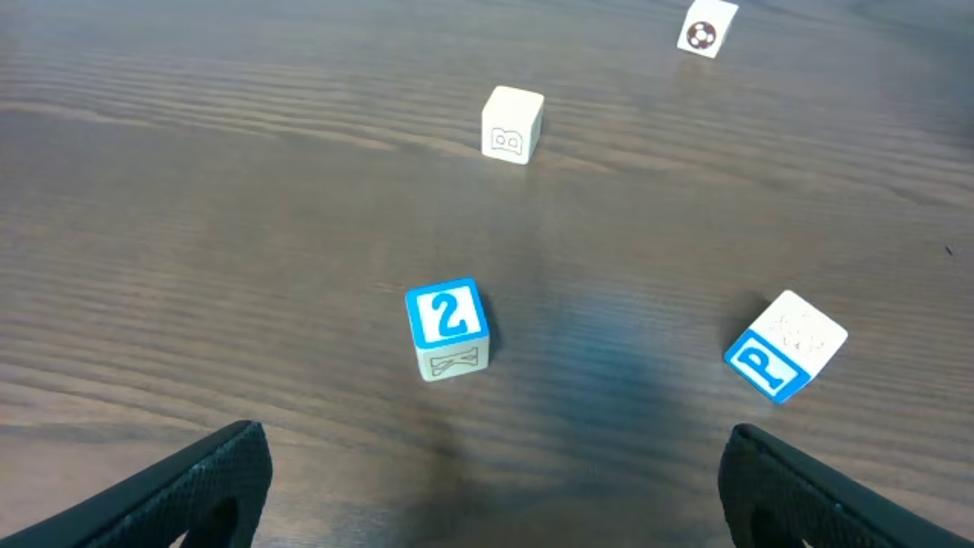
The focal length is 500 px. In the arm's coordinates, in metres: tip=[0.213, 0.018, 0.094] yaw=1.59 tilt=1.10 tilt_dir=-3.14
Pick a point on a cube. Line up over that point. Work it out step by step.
Cube: at (789, 343)
Going straight down, the gripper lands at: (478, 543)
Gap right in the image ≈ 0.124 m
Gap up in the image ≈ 0.068 m
Image right, in the arm's axes = (cos(yaw), sin(yaw)) = (cos(1.59), sin(1.59)) = (-0.019, 1.000)
Image up, in the arm's axes = (-sin(yaw), cos(yaw)) = (-1.000, -0.019)
Move = gap right · image right + gap up · image up = 0.124 · (-0.019, 1.000) + 0.068 · (-1.000, -0.019) = (-0.070, 0.123) m
New position = tip + move = (0.213, 0.018) + (-0.070, 0.123) = (0.143, 0.141) m
Distance to move = √((-0.070)² + 0.123²) = 0.142 m
Lined up before the move (within 0.02 m)? 0.142 ≥ 0.02, so no
